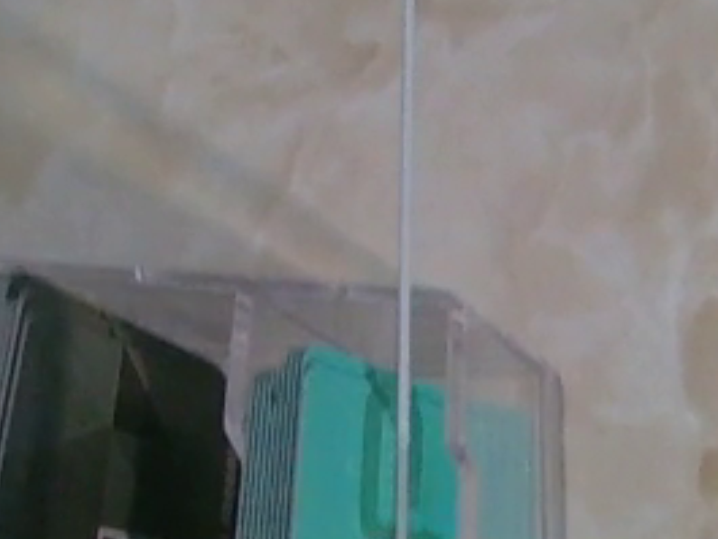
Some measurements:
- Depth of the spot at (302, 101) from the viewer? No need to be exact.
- 0.24 m.
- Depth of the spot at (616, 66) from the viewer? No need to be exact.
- 0.23 m.
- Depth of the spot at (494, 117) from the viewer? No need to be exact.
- 0.23 m.
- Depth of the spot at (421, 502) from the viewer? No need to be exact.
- 0.17 m.
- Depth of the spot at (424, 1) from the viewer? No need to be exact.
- 0.24 m.
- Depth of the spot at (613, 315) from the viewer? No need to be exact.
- 0.21 m.
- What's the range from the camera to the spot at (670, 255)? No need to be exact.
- 0.21 m.
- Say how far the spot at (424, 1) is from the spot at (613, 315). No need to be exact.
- 0.09 m.
